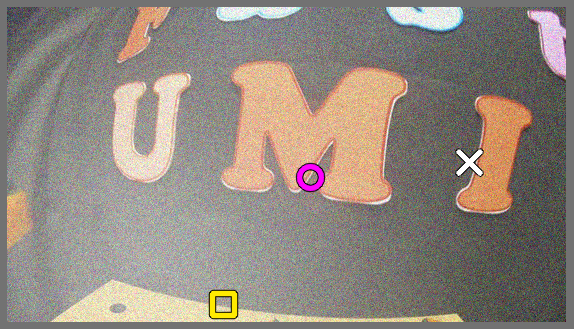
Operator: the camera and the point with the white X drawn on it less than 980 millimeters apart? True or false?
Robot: true
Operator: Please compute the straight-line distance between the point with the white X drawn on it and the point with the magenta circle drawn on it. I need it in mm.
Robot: about 332 millimeters
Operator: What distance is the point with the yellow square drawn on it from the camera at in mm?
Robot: about 600 millimeters
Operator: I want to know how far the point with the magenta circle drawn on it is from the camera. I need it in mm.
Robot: about 519 millimeters
